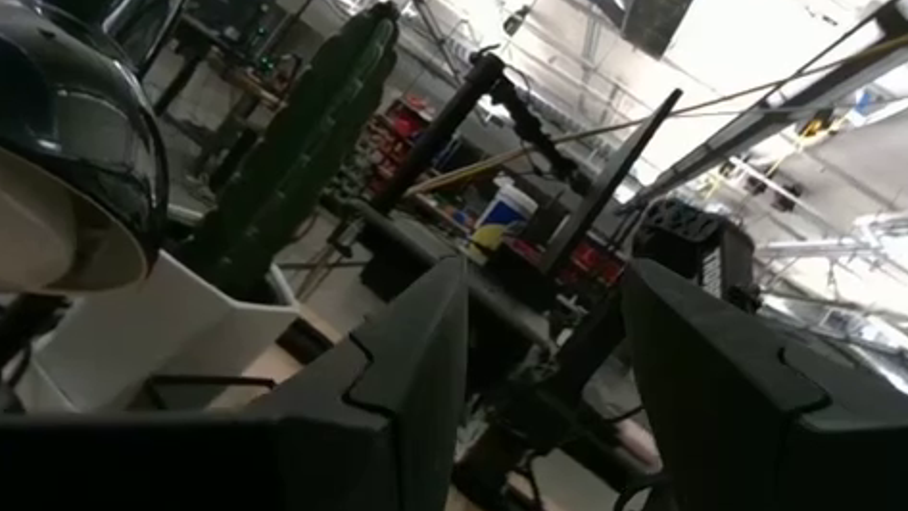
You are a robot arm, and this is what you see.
(1) In the camera view, which side of the cactus, left or right, faces toward the gripper? Format: JSON
Solution: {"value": "right"}
(2) Would the desk lamp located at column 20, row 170 lead if the cactus and the desk lamp got reeled in toward the camera together? Format: JSON
Solution: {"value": "yes"}
(3) Someone sees this photo reflected in a mirror. Which half, right or left, should they look at to find the desk lamp? Format: JSON
Solution: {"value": "right"}
